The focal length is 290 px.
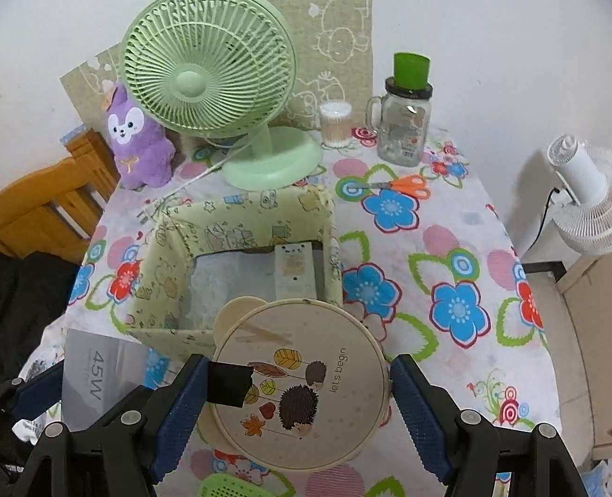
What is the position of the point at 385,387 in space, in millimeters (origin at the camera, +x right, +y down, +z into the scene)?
(32, 55, 102)

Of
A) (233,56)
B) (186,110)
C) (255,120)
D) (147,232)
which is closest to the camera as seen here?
(233,56)

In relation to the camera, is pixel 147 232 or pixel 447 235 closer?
pixel 447 235

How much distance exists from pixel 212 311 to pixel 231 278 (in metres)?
0.049

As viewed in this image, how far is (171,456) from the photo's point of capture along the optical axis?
61mm

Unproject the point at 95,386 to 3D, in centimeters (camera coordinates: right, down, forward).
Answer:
(-9.8, 6.0, 9.6)

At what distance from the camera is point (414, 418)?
8.1cm

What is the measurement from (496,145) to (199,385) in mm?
752

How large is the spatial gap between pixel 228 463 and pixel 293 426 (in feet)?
0.672

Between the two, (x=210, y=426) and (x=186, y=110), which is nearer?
(x=210, y=426)

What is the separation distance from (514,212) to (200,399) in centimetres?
97.0

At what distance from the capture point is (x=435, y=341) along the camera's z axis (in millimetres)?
281

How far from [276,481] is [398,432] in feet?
0.430

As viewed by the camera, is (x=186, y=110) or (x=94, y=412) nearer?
(x=94, y=412)

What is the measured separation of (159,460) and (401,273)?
32.3cm

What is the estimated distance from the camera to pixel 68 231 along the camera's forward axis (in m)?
0.667

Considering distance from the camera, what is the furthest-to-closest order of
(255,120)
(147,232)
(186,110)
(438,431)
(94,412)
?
(147,232) → (255,120) → (186,110) → (94,412) → (438,431)

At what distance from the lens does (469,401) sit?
0.774ft

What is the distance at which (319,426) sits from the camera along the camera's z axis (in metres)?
0.099

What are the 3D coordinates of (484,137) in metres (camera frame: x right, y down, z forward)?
(0.411, -0.273, 0.548)

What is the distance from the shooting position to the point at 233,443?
9.7cm

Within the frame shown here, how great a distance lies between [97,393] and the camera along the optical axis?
9.5 centimetres

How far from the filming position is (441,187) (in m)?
0.420
